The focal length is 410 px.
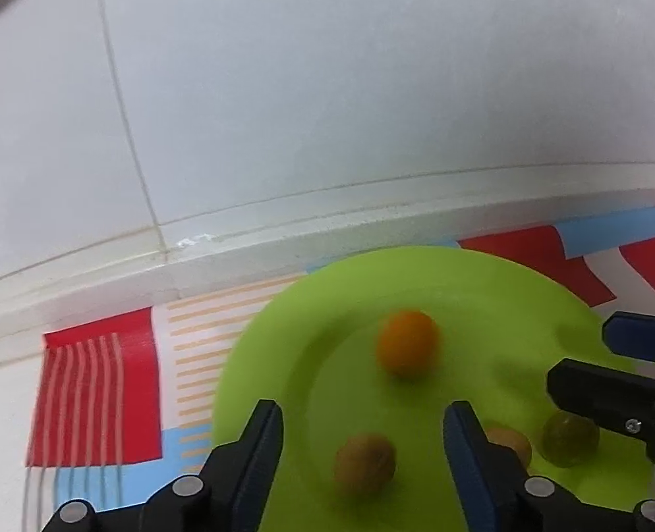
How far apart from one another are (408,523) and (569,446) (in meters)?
0.08

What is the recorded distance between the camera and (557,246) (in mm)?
265

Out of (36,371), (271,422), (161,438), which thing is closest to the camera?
(271,422)

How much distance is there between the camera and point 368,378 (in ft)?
0.65

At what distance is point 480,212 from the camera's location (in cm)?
26.1

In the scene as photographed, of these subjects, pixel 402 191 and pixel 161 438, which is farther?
pixel 402 191

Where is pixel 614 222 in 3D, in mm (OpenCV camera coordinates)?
(244, -44, 283)

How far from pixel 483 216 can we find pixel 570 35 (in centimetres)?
14.7

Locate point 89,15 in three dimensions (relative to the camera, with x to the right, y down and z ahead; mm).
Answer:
(-119, -126, 145)

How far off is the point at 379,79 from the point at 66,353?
248mm

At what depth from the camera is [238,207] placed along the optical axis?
236mm

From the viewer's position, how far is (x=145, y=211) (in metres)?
0.22

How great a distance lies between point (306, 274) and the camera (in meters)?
0.25

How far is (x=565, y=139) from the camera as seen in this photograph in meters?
0.26

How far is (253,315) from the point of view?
23.5cm

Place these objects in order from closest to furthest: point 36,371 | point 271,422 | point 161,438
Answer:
point 271,422
point 161,438
point 36,371

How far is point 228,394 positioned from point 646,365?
0.796ft

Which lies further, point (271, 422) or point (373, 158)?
point (373, 158)

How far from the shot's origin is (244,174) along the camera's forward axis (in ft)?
0.74

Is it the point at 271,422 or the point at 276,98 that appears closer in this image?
the point at 271,422

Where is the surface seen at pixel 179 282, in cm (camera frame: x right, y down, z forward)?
(-9.1, 0.8, 23.7)

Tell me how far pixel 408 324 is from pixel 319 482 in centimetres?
8.7

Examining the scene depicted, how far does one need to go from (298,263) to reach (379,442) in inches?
5.07
